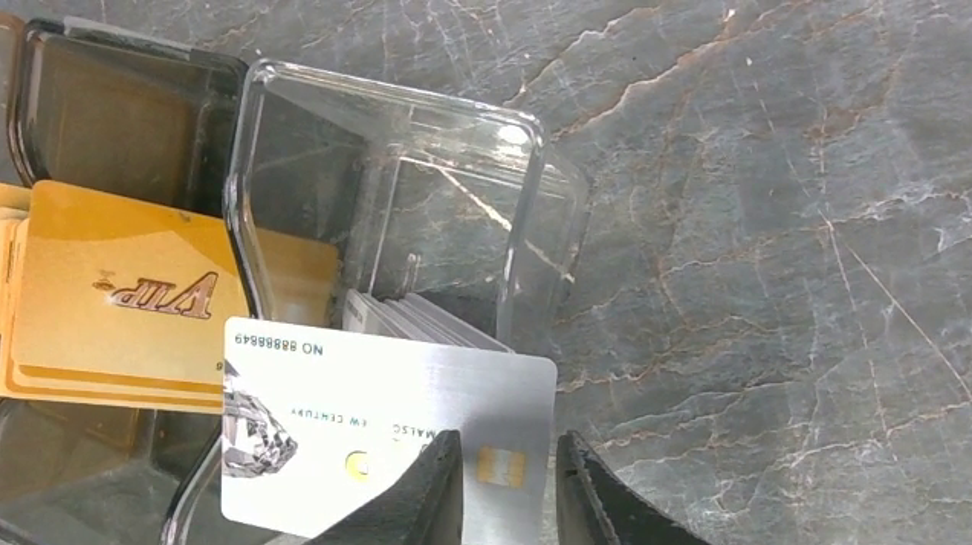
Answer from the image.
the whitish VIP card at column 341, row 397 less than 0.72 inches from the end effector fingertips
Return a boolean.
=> false
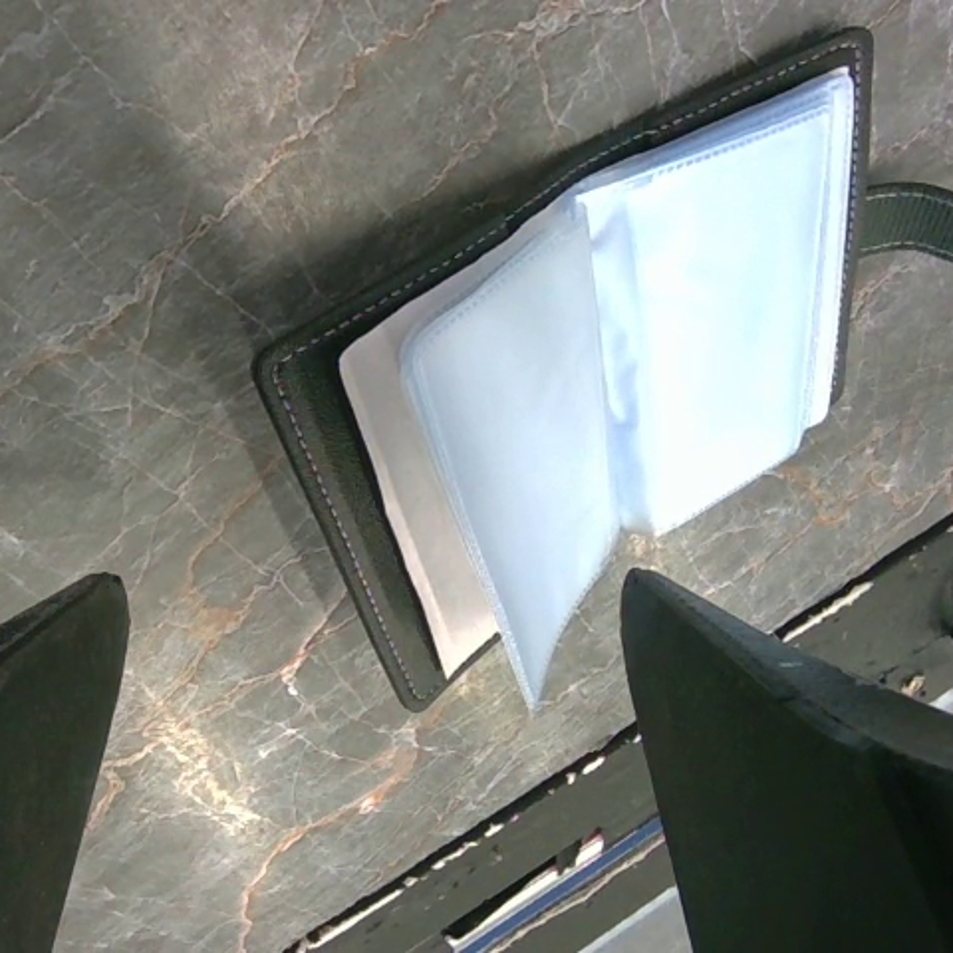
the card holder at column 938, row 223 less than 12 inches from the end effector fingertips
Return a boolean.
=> true
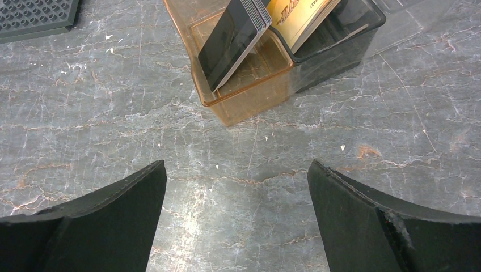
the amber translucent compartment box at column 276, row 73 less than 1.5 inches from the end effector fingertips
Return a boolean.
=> false
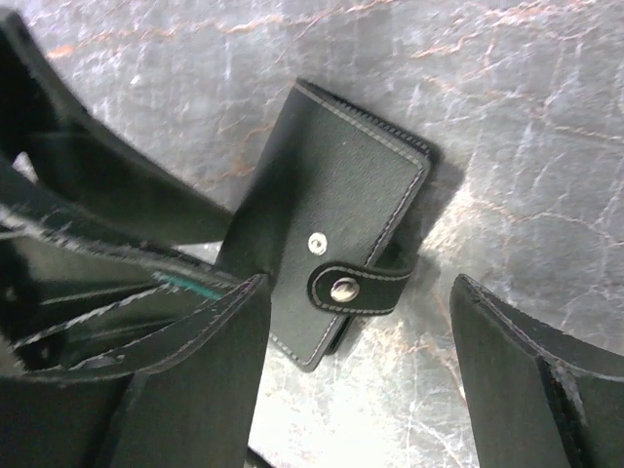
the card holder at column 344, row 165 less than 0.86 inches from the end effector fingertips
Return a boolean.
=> false
